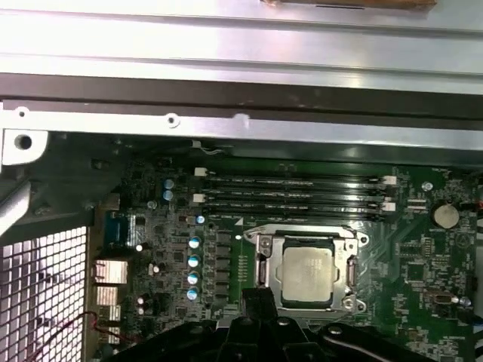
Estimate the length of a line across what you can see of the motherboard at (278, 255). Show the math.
True size ≈ 30.4 cm
Edge pixels: (104, 246), (474, 266)
Size in pixels = √((474 − 104)² + (266 − 246)²) = 371 px
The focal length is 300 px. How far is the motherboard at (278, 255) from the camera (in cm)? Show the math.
Depth = focal length × true size / size in pixels = 300 × 30.4 / 371 = 24.6 cm
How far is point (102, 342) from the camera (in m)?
0.230
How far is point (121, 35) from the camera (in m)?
0.271
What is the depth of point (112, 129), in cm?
9.9
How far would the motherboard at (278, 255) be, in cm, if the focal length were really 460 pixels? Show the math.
Depth = focal length × true size / size in pixels = 460 × 30.4 / 371 = 37.7 cm
